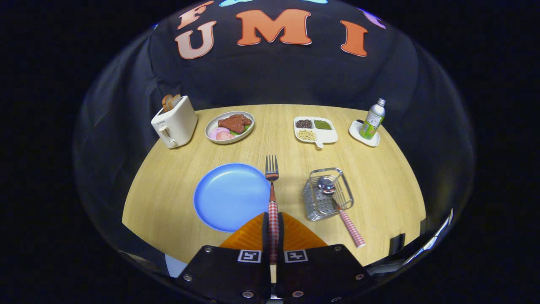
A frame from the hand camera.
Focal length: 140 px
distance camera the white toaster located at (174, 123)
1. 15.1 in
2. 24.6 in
1.
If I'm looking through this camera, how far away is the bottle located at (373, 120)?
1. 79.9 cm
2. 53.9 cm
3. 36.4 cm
3.
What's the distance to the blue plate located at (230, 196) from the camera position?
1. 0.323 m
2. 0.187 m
1.
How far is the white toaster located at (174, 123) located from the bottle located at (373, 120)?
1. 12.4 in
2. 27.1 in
2.
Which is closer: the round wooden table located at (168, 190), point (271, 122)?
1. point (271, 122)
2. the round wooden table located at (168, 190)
2.
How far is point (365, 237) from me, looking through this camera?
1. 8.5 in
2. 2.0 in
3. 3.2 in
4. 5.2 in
1.
